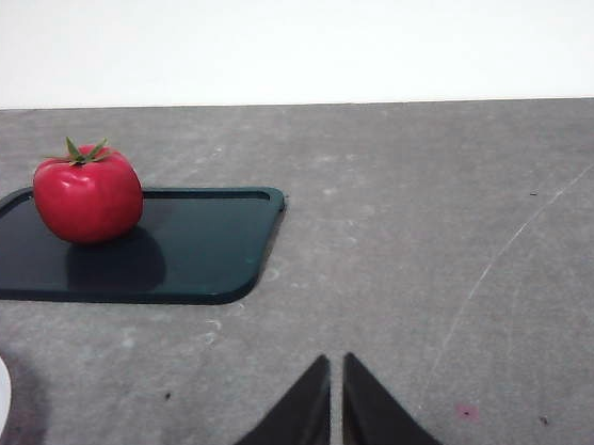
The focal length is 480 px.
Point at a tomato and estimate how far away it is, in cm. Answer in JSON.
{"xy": [86, 191], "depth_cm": 35.0}
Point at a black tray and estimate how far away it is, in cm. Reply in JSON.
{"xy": [195, 250], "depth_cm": 37.4}
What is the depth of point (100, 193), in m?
0.355
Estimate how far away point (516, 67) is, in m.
0.642
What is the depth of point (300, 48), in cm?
64.8
